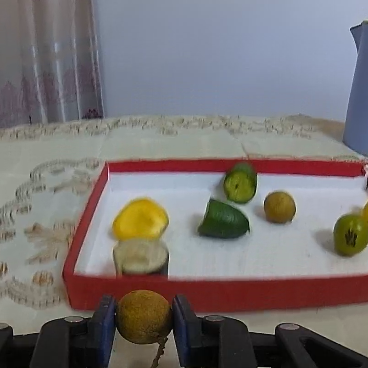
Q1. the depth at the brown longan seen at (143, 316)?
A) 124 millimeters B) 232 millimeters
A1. A) 124 millimeters

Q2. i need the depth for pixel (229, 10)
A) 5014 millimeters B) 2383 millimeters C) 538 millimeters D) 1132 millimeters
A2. D) 1132 millimeters

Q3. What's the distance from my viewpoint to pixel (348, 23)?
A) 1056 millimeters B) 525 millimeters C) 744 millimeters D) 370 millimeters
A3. A) 1056 millimeters

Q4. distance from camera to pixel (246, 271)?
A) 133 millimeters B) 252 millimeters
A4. B) 252 millimeters

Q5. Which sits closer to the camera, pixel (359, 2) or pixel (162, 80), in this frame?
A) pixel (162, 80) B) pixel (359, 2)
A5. B) pixel (359, 2)

